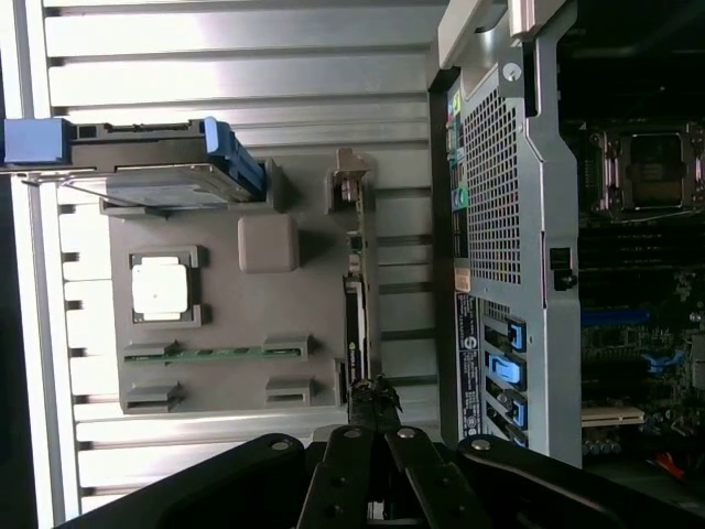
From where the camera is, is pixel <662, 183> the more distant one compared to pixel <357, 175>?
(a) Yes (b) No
a
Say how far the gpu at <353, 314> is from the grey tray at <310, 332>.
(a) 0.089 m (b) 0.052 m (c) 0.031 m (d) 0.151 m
a
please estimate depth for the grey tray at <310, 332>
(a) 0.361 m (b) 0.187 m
a
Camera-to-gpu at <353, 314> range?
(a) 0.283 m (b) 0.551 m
a
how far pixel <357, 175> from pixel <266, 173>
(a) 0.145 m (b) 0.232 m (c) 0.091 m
c
